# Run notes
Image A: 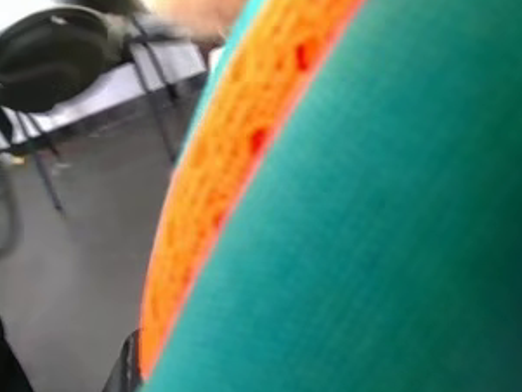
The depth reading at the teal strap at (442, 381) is 2in.
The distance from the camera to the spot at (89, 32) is 12in.
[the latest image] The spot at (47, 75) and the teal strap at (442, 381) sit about 11in from each other.
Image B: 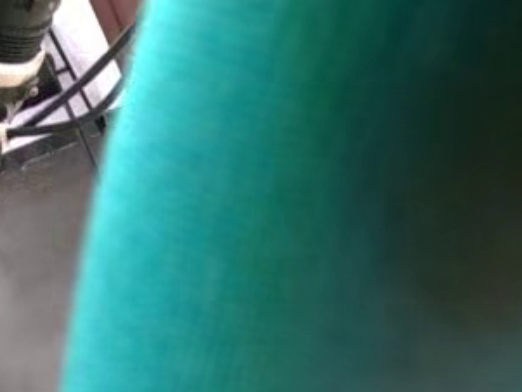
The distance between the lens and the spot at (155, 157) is 2in.
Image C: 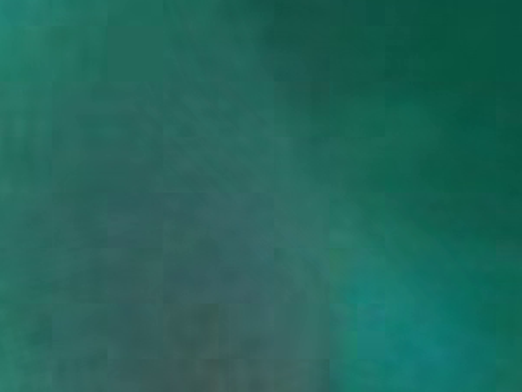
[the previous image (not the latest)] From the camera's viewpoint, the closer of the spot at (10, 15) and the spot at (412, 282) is the spot at (412, 282).
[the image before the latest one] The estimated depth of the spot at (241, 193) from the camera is 2in.
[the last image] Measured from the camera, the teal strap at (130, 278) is 2in away.
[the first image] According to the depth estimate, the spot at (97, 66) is 13in from the camera.
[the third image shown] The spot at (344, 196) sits 2in from the camera.
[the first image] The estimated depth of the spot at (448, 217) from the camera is 2in.
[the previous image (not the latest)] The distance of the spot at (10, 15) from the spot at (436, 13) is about 11in.
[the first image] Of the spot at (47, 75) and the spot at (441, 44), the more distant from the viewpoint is the spot at (47, 75).
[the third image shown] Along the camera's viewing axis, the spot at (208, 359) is 2in out.
